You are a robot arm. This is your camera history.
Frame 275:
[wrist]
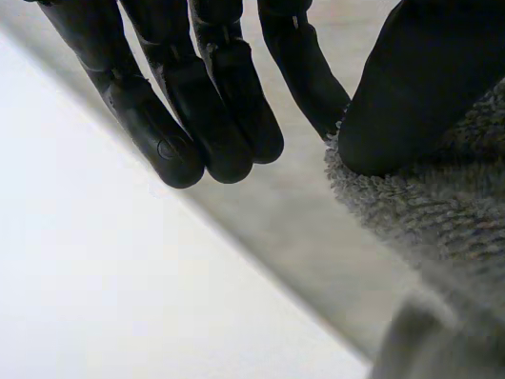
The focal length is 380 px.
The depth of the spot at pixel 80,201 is 20.4 in.
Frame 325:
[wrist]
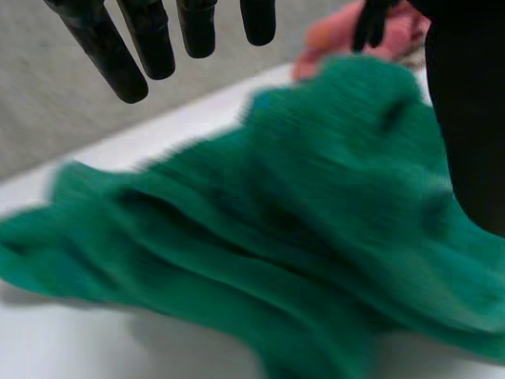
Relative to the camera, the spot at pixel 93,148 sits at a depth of 24.2 in.
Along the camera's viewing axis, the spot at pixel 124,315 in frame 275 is 19.5 in out.
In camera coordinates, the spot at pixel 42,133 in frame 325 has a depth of 23.6 in.
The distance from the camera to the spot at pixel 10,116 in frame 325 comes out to 22.3 in.
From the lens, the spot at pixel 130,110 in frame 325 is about 26.9 in away.
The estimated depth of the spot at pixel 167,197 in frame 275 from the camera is 19.8 in.
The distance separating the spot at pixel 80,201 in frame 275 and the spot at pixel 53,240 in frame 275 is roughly 2.5 in.
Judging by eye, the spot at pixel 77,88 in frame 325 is 24.4 in from the camera.
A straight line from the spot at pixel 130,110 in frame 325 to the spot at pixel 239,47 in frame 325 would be 11.3 in long.
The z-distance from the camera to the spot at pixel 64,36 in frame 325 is 23.4 in.
